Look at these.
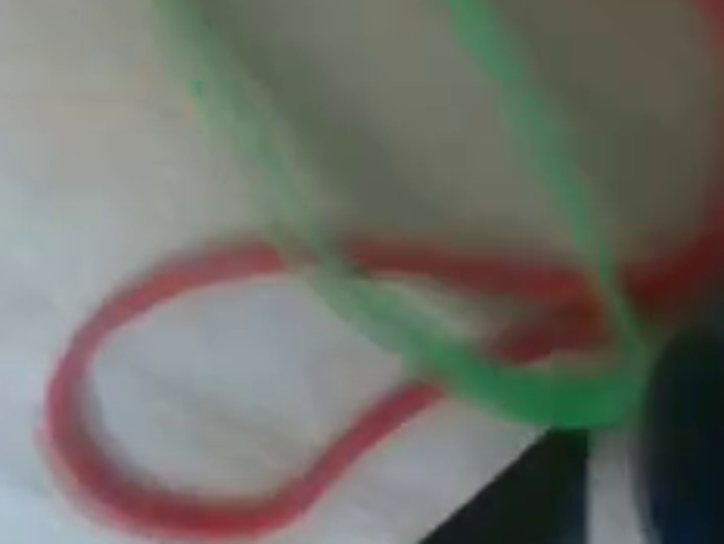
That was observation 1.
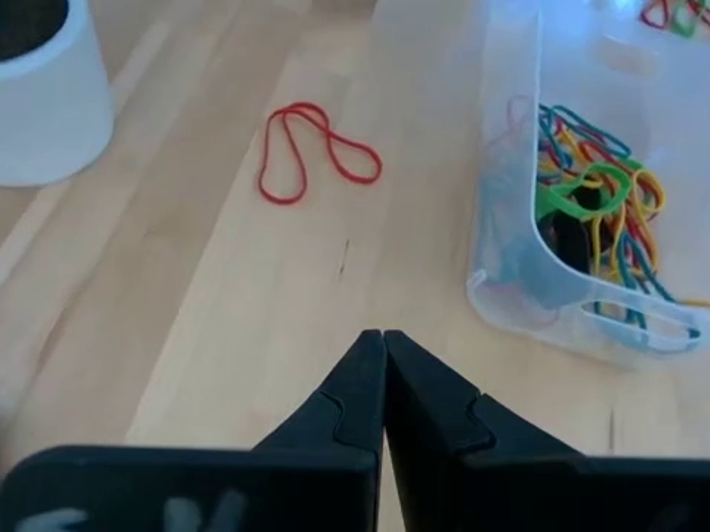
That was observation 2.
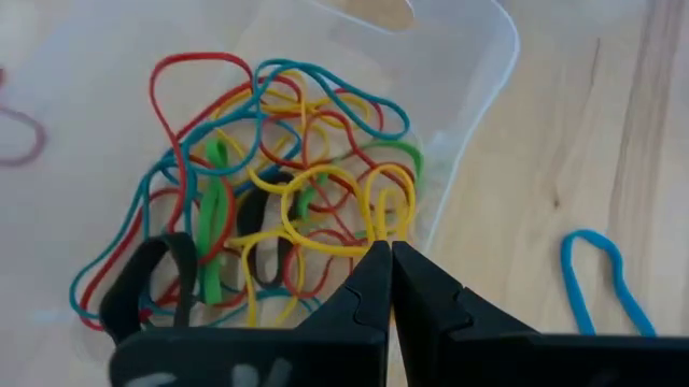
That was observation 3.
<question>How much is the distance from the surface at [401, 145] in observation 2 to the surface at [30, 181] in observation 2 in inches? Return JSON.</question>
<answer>{"result_in": 8.7}</answer>
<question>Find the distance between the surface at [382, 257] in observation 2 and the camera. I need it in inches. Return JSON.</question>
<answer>{"result_in": 10.9}</answer>
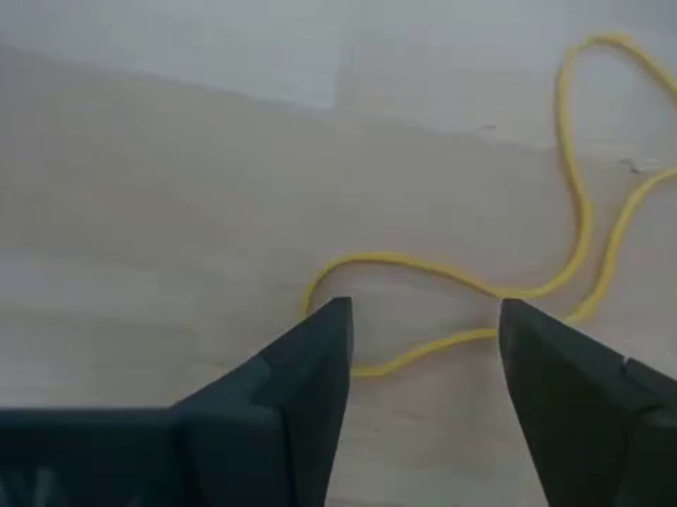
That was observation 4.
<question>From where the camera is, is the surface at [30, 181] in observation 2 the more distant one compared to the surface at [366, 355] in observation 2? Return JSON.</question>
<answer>{"result": true}</answer>
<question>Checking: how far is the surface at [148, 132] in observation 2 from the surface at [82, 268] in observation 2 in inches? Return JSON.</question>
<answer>{"result_in": 3.7}</answer>
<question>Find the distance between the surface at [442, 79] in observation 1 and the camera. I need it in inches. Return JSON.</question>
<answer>{"result_in": 3.4}</answer>
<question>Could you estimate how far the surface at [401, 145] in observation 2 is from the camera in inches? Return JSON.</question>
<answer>{"result_in": 12.6}</answer>
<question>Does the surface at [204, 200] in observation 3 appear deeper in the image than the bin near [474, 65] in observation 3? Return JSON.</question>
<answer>{"result": false}</answer>
